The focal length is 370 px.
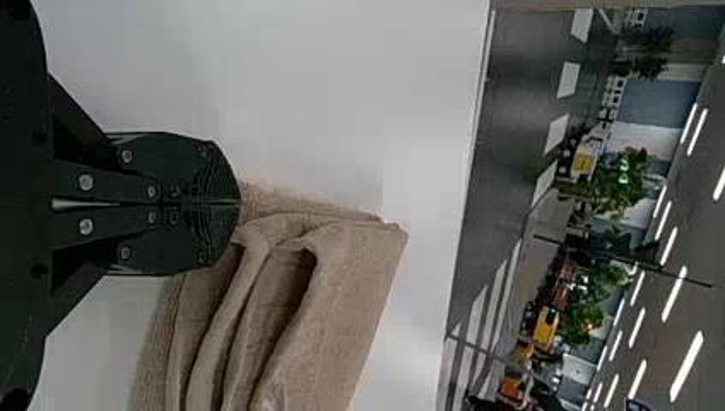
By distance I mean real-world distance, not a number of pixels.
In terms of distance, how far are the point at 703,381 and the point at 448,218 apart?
21.580 feet

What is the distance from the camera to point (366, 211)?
0.383 m

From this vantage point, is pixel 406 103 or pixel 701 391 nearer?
pixel 406 103

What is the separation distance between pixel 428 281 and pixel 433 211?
0.121 m

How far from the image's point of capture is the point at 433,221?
1.707 feet

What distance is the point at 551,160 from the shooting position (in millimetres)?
7130

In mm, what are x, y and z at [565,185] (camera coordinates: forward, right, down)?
(8450, 4643, -416)

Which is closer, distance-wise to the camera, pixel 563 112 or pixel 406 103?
pixel 406 103

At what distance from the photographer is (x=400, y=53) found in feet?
1.165

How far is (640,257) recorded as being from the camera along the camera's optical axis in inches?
233.92

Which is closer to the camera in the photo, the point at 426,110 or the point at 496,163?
the point at 426,110

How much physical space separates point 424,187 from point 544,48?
4.994m

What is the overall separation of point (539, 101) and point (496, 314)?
3515 millimetres

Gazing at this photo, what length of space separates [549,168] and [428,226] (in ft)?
25.115

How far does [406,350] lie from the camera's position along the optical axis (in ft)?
1.844

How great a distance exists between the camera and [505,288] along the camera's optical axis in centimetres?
632.7

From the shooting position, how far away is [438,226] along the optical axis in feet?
1.768

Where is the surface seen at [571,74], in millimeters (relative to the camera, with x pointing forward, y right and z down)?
(6520, 3715, -2297)

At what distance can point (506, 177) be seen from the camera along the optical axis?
179.49 inches

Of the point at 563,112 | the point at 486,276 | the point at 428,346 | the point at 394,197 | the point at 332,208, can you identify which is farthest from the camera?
the point at 563,112

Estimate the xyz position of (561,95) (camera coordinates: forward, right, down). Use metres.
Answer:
(6.244, 3.379, -1.848)

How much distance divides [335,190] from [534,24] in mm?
4426

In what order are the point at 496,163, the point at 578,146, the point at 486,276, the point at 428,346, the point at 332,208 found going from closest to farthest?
the point at 332,208
the point at 428,346
the point at 496,163
the point at 486,276
the point at 578,146
